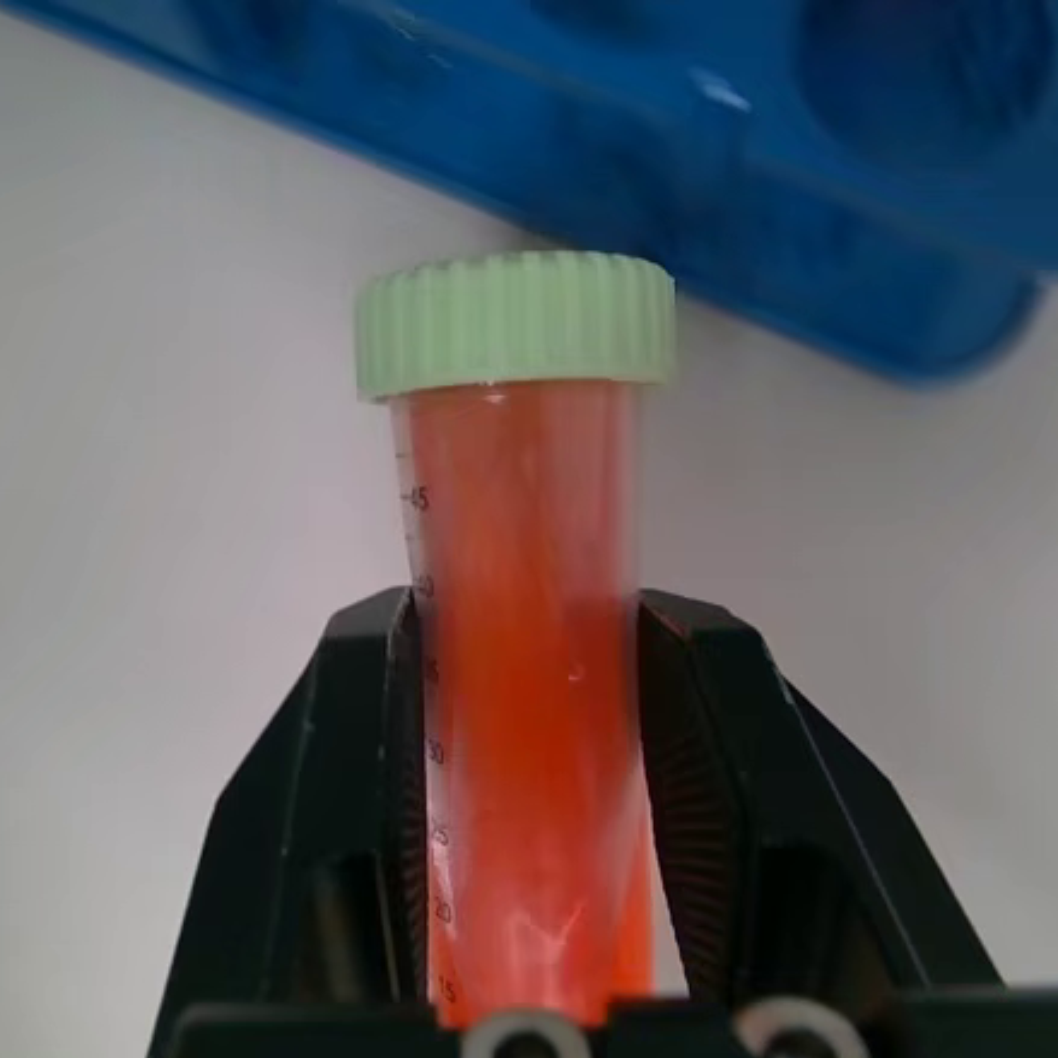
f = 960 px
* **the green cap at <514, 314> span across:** 1.0 cm
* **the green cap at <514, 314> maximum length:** 3.0 cm
